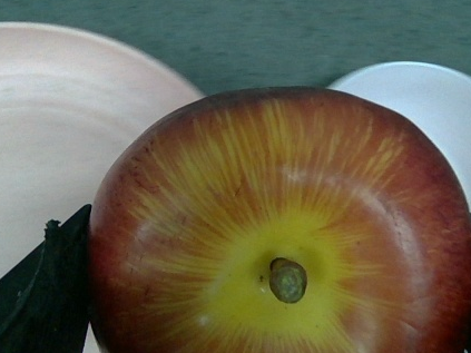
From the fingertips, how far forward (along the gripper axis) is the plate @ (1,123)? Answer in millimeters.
Still 97 millimeters.
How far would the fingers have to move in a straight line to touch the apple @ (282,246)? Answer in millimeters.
That's about 30 millimeters.
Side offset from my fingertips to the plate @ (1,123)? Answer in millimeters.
That's 111 millimeters to the left.
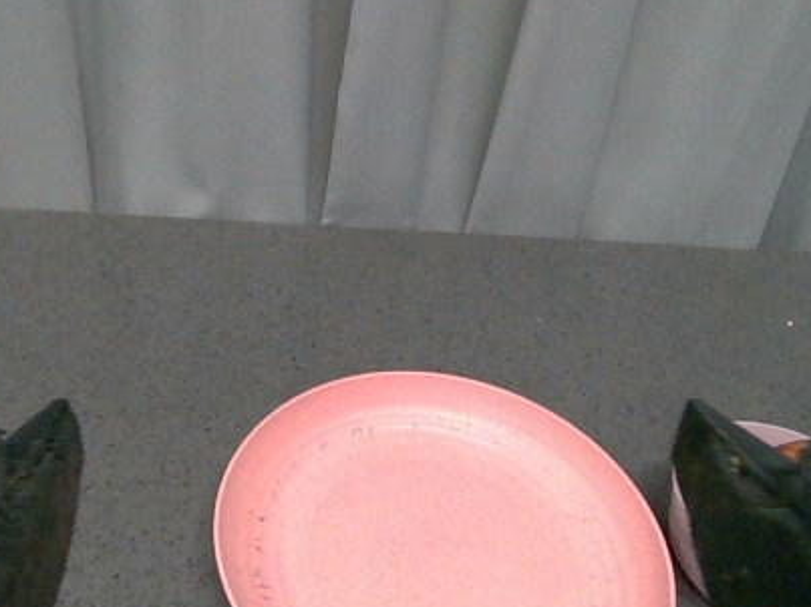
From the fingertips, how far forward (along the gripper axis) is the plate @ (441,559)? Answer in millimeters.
Still 205 millimeters.
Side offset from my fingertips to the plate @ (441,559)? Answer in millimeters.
That's 65 millimeters to the right.
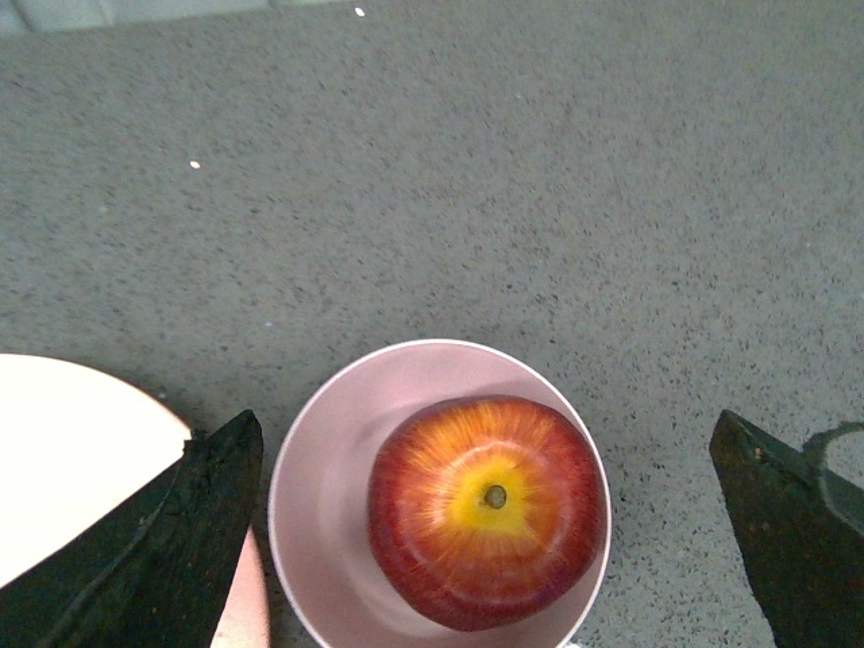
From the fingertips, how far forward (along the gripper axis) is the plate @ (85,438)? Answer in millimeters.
Still 104 millimeters.
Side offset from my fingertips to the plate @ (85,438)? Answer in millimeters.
That's 164 millimeters to the left.
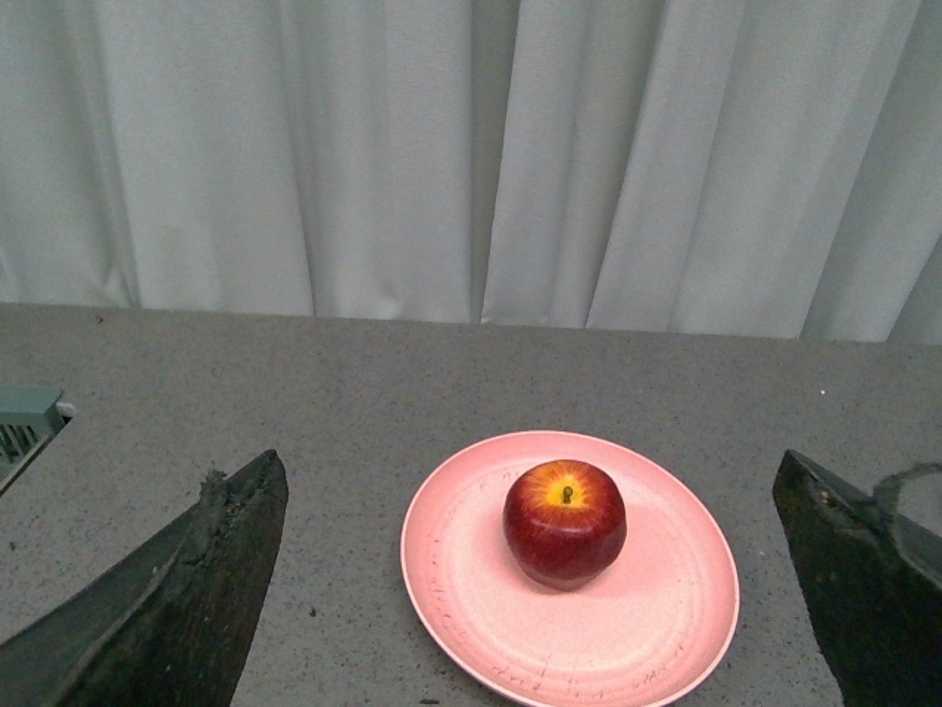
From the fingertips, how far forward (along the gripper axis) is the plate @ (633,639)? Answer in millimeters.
Still 152 millimeters.
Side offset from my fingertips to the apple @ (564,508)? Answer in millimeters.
That's 49 millimeters to the right.
